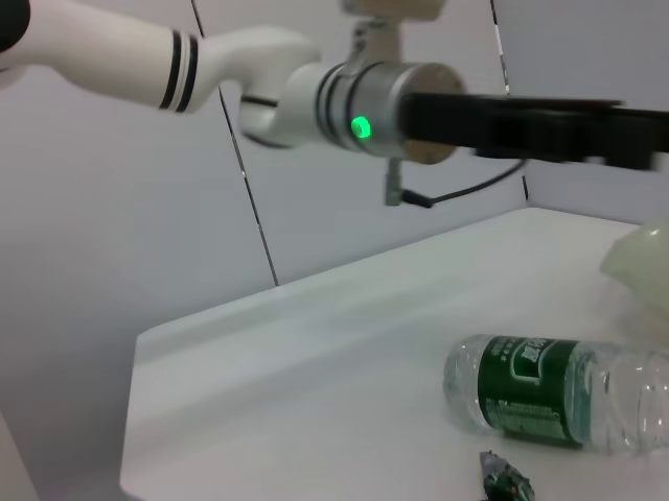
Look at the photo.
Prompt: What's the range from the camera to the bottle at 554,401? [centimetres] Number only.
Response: 35.8

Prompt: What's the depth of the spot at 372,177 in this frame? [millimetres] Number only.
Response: 901

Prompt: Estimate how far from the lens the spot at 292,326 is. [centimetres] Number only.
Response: 71.0

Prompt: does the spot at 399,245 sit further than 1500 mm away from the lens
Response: nope

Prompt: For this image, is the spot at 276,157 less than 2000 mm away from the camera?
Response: yep

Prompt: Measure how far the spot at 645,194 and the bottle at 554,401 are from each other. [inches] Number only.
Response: 17.8

